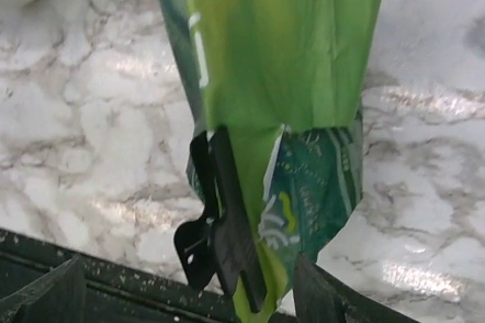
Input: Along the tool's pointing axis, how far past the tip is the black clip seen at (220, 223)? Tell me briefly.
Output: Looks like 3.5 cm.
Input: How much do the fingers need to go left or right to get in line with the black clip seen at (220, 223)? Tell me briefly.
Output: Around 1.2 cm right.
